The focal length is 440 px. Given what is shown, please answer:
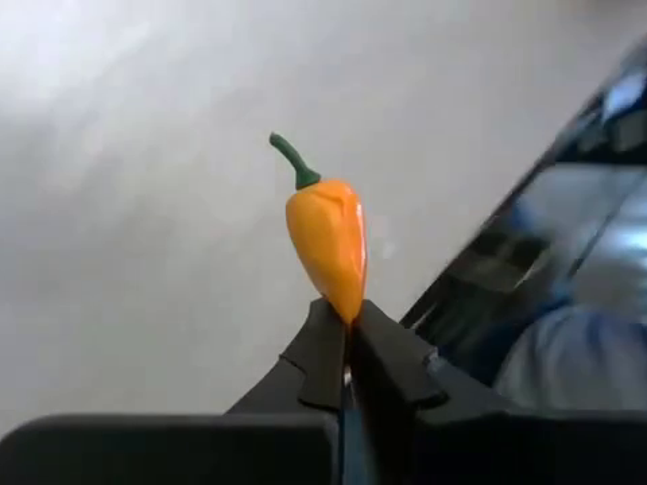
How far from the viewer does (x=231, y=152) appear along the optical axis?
0.158 m

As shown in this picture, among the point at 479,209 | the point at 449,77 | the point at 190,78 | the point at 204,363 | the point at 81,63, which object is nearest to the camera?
the point at 81,63

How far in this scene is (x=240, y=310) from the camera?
0.174 meters

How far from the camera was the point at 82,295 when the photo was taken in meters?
0.136

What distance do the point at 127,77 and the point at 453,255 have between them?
0.617ft

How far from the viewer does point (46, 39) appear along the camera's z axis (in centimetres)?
11.8

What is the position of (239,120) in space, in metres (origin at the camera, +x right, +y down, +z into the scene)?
(-0.031, -0.044, 0.158)

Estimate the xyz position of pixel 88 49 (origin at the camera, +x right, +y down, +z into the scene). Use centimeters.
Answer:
(-6.9, -5.7, 12.4)

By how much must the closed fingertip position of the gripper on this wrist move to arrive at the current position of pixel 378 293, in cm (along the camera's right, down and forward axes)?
(2.3, 0.5, 11.0)

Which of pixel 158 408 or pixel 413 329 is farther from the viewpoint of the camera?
pixel 413 329

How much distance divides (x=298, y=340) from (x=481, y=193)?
20.6 centimetres

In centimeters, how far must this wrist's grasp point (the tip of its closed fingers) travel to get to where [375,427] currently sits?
3.8

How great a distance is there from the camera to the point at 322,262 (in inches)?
3.60

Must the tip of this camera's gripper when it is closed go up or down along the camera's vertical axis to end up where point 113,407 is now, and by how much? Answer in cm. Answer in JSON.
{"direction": "down", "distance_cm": 3.8}

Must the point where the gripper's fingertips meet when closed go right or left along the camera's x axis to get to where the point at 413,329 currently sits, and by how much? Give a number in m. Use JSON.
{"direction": "right", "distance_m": 0.045}

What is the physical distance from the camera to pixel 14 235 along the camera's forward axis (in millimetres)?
122

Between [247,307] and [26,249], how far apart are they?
81 mm

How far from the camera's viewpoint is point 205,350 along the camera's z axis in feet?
0.549

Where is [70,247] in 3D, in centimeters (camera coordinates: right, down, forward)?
(-7.9, 0.2, 13.1)

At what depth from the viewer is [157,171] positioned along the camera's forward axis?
14.3cm

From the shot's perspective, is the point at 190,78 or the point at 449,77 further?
the point at 449,77

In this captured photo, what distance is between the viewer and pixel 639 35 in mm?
339

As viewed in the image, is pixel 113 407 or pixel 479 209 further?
pixel 479 209

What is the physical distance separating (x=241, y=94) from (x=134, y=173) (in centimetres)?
4.8

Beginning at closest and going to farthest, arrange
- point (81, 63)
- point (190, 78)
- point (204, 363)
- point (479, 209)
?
point (81, 63), point (190, 78), point (204, 363), point (479, 209)

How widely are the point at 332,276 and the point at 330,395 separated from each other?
3.3cm

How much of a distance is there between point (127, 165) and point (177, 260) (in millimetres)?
37
